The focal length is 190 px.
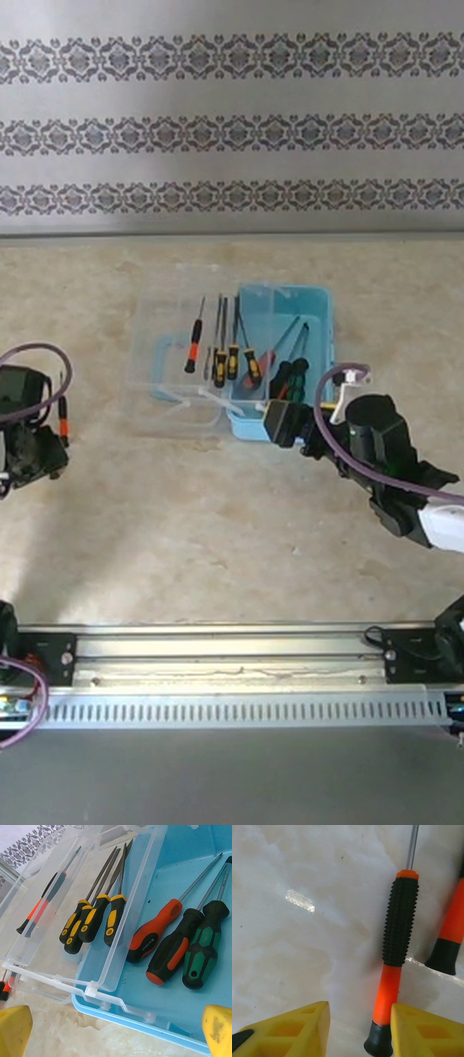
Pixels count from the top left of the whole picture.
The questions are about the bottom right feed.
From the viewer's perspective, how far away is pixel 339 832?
0.09m

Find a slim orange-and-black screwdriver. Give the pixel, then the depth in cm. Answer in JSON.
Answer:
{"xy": [398, 946], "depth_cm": 9.1}

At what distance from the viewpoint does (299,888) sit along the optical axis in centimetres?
9.6

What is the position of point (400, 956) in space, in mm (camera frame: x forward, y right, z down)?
(92, 26, 8)

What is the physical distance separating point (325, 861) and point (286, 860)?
0.061 feet

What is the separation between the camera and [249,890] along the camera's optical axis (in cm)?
9.6

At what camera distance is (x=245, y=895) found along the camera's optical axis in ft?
0.32

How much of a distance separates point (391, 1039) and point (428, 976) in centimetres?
4.0

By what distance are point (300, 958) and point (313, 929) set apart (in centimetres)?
1.7

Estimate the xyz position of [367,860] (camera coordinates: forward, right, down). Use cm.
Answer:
(9.5, 1.0, -4.0)

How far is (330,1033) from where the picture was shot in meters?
0.11

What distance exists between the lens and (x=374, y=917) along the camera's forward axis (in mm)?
99

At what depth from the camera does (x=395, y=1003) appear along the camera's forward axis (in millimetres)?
87

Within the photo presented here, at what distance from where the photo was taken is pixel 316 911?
0.321 feet

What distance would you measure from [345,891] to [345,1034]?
0.08m
